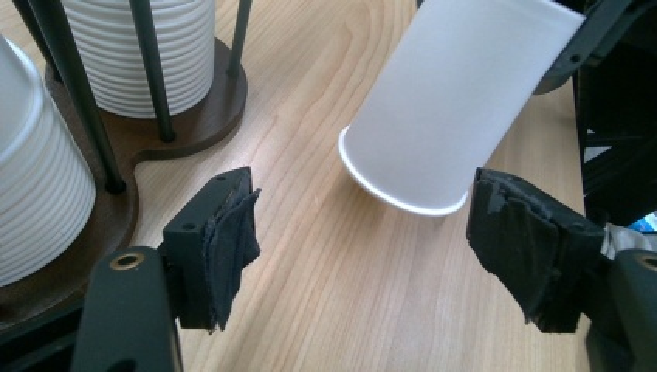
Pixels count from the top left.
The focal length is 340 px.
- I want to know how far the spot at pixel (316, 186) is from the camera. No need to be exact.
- ~21 centimetres
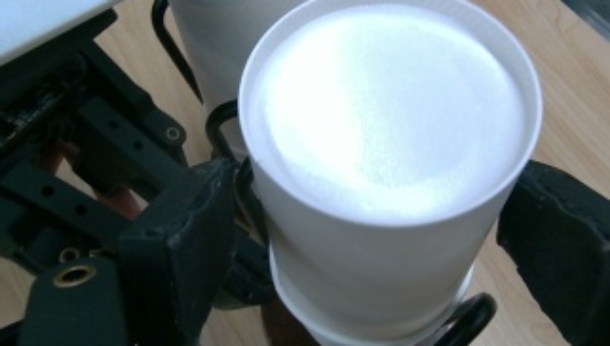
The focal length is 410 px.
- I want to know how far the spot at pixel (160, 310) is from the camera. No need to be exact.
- ~7 centimetres
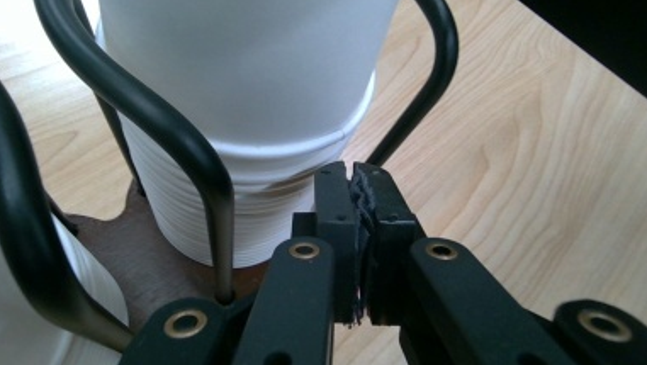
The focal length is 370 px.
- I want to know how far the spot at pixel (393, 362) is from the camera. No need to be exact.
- ~18 centimetres
